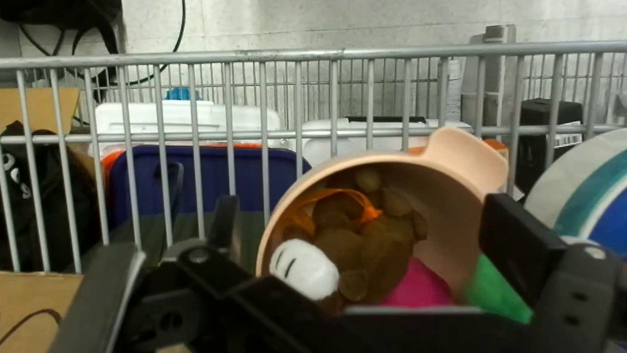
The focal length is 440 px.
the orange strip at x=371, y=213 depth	8.7 inches
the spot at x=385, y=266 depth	7.7 inches
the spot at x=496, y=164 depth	7.8 inches
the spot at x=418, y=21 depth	36.5 inches
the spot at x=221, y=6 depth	35.9 inches
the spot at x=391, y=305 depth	8.4 inches
